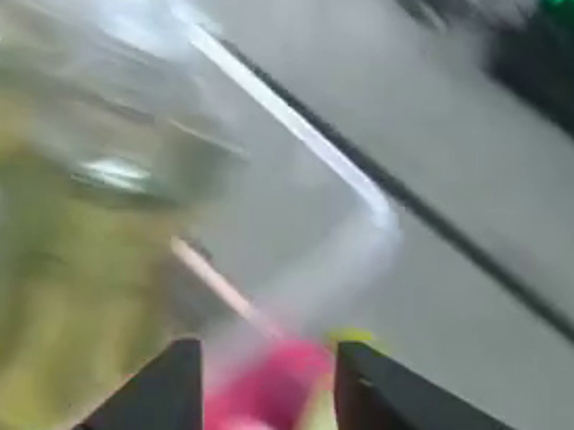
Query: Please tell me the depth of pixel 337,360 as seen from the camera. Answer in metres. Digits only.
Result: 0.11
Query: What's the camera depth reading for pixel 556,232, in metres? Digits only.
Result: 2.13
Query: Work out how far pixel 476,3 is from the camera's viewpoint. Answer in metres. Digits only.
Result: 2.92
